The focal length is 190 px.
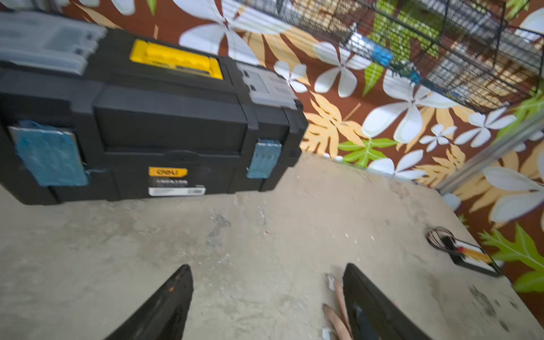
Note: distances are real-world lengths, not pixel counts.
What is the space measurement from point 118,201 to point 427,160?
2.875 feet

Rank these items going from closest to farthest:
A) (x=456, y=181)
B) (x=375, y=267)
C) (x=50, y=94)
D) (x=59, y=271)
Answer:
(x=50, y=94) < (x=59, y=271) < (x=375, y=267) < (x=456, y=181)

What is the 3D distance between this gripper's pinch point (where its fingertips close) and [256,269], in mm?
239

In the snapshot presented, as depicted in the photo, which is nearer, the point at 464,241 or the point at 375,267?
the point at 375,267

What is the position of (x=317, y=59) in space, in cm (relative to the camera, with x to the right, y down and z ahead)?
(10.9, -23.3, 44.1)

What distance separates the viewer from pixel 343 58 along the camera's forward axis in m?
0.442

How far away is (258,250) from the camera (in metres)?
0.331

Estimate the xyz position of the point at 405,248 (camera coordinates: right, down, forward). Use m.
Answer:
(0.323, 0.183, 0.454)

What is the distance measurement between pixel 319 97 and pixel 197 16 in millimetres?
321

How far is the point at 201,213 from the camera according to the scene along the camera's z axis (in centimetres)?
33.8

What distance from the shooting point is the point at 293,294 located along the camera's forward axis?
303 millimetres

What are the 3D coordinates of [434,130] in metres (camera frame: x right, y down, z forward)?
(0.505, -0.105, 0.583)

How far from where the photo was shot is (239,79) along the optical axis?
0.313m

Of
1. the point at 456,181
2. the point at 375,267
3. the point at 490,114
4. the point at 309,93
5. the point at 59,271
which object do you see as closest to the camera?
the point at 59,271

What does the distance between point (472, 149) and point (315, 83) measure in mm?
607

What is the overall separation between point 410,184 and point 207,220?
69.4 cm

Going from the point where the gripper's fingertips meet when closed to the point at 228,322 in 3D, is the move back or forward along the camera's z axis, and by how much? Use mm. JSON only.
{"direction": "forward", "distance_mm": 157}

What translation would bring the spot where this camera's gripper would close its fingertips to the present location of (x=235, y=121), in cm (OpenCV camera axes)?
(-4.6, -10.8, 16.3)

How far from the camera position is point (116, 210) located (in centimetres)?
29.5

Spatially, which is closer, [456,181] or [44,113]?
[44,113]

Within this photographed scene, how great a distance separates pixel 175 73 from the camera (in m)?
0.257

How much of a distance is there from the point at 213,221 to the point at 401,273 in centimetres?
40.1

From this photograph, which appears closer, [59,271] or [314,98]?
[59,271]

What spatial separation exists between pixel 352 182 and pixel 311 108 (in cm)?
23.3

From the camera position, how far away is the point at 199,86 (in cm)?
25.5

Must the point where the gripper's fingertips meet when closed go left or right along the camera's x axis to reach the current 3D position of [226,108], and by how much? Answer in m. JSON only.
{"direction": "left", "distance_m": 0.059}

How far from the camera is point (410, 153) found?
643 millimetres
